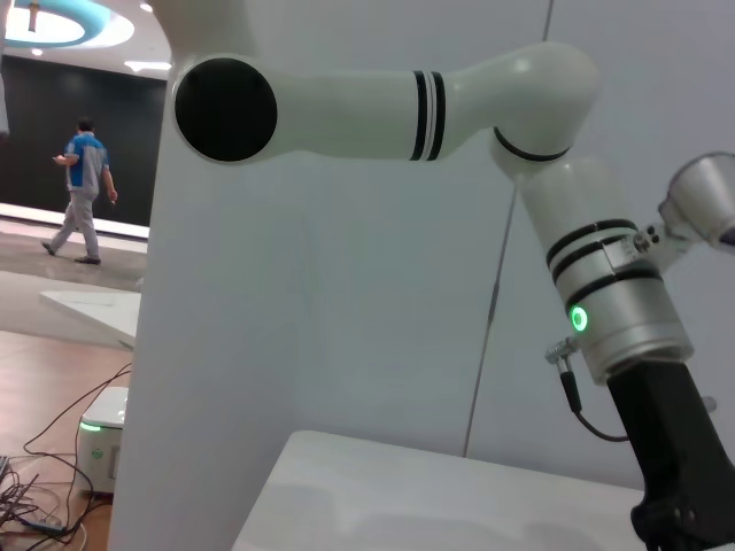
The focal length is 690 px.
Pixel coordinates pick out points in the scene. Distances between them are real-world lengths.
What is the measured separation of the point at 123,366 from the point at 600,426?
2.813m

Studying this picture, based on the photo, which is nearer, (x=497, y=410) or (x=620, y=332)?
(x=620, y=332)

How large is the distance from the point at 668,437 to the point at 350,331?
0.416m

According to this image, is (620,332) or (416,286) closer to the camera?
(620,332)

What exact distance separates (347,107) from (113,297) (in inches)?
45.43

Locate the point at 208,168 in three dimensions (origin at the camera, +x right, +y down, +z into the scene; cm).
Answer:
(-17.9, -11.7, 74.9)

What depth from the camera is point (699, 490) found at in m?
0.394

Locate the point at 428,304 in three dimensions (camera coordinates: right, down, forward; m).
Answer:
(0.060, 0.030, 0.771)

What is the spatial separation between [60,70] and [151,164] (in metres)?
0.936

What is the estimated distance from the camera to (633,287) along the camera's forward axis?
1.510ft

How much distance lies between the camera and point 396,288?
2.523 ft

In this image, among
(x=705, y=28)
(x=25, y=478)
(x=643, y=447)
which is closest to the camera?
(x=643, y=447)

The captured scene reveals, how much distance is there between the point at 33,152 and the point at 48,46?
788mm

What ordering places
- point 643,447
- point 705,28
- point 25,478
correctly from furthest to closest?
1. point 25,478
2. point 705,28
3. point 643,447

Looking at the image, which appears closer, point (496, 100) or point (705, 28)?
point (496, 100)

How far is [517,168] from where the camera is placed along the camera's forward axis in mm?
514

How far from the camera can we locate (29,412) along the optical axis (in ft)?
8.282

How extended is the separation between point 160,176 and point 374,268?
0.251 metres

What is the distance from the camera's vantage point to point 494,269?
76.7cm

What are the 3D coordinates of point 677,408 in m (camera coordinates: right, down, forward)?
(0.181, 0.078, 0.421)

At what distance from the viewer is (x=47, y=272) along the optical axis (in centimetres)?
439.6

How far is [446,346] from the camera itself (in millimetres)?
778

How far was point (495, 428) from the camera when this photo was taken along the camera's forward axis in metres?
0.790
